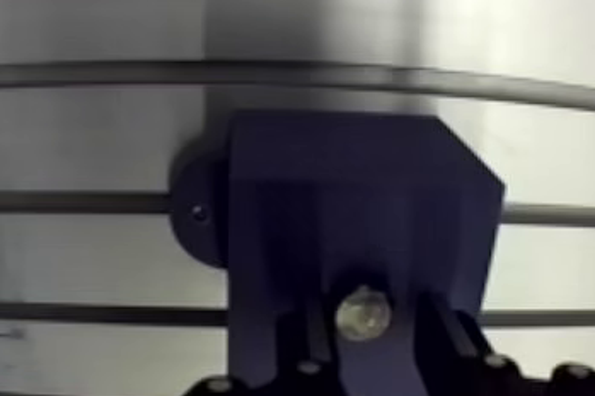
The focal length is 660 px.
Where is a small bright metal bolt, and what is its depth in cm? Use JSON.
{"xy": [363, 308], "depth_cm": 17.7}
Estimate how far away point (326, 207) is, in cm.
17.0
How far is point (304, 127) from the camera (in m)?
0.21
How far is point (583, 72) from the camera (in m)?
0.22
